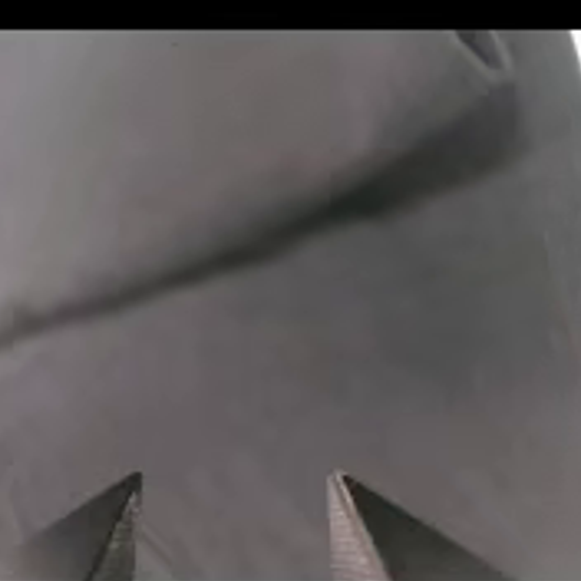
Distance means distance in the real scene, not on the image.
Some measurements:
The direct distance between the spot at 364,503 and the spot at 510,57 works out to 118 mm.
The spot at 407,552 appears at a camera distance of 143 mm.
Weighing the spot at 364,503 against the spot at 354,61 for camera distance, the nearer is the spot at 364,503.
